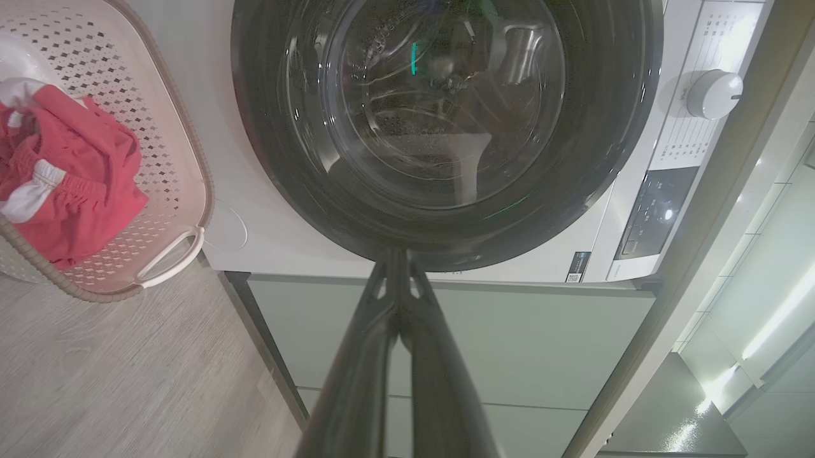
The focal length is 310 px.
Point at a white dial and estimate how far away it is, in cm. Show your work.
Pixel: (714, 96)
Opposite edges: (708, 119), (721, 70)
Span in the image = sqrt((721 - 708)^2 + (119 - 70)^2) = 51 px
Physical span: about 5.6 cm
Distance = focal length * physical span / span in the image = 310 * 5.6 / 51 = 34.0 cm
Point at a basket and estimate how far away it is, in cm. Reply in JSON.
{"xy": [83, 40], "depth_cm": 33.5}
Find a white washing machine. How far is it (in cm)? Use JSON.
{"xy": [607, 237], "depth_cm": 48.8}
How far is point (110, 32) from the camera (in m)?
0.333
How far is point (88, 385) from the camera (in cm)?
41.8
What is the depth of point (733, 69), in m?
0.349
